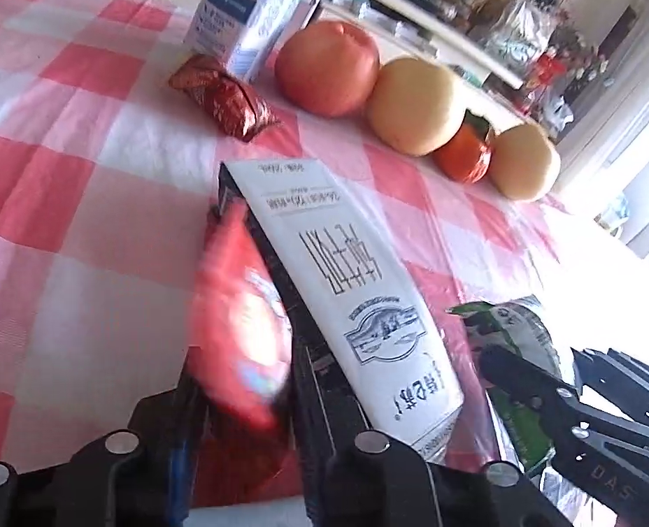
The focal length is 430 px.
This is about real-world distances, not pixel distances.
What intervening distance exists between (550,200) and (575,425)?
0.460m

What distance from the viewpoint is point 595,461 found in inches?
4.92

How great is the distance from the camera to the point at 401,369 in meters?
0.151

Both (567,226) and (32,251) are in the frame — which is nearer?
(32,251)

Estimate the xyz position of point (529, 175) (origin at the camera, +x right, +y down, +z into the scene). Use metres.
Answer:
(0.211, -0.086, 0.398)

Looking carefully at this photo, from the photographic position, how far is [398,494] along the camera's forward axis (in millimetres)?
68

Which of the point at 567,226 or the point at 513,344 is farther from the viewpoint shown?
the point at 567,226

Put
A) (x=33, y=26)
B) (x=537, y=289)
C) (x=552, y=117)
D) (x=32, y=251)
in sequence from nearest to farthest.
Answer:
(x=32, y=251) → (x=33, y=26) → (x=537, y=289) → (x=552, y=117)

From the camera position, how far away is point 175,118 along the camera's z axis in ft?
0.732

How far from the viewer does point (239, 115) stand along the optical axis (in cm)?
22.8

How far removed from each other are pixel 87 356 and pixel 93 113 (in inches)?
5.38

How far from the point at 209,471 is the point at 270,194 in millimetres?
108

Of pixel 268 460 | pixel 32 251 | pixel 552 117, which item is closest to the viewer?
pixel 268 460

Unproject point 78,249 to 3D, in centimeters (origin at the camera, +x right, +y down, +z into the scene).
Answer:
(-9.2, -0.5, 14.4)

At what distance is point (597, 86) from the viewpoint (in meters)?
1.493

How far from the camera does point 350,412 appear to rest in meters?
0.092

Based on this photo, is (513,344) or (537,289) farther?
(537,289)

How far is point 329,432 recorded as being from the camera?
86 millimetres

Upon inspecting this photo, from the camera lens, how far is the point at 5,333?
0.110 metres

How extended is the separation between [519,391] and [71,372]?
0.608 feet

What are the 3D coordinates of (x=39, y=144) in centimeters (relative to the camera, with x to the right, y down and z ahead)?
(-12.9, -5.6, 16.1)

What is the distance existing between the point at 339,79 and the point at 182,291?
0.639 feet

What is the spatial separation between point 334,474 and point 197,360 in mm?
43
